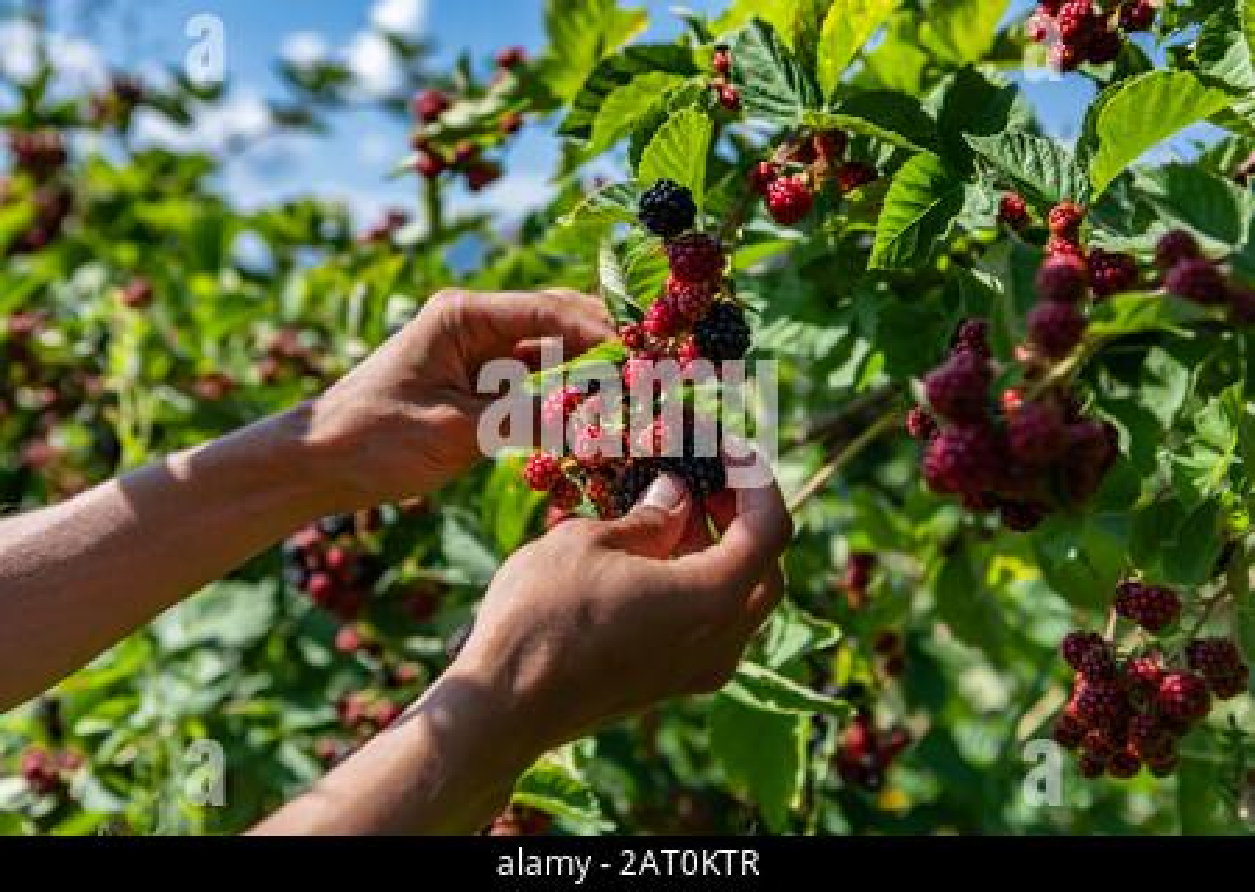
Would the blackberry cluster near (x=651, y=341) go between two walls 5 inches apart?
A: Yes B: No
A
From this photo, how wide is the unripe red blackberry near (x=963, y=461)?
0.8 inches
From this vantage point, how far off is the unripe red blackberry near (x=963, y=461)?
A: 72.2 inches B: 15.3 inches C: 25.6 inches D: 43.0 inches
C
